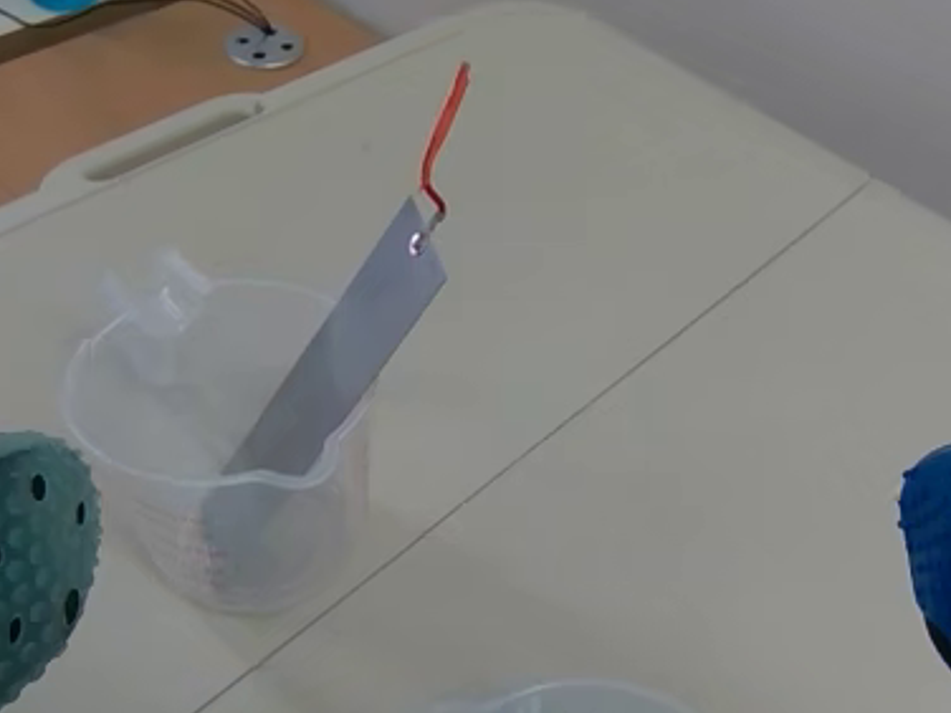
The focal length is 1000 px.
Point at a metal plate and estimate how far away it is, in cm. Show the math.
Position in the image: (254, 49)
Opposite edges: (225, 45), (304, 51)
Size in the image = sqrt((304 - 225)**2 + (51 - 45)**2) = 79 px
Actual size ~ 7.2 cm
Depth = focal length * actual size / size in the image = 1000 * 7.2 / 79 = 91.1 cm
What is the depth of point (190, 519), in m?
0.293
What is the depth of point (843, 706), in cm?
35.7
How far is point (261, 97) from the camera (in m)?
0.532
